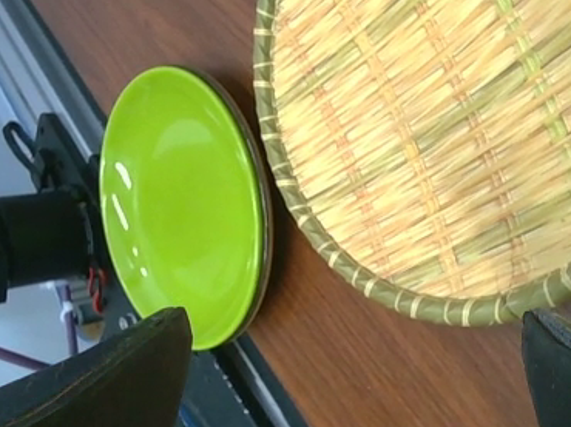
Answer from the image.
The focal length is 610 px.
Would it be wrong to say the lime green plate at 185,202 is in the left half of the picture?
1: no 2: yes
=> 1
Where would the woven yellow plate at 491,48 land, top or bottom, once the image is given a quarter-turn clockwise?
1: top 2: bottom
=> 2
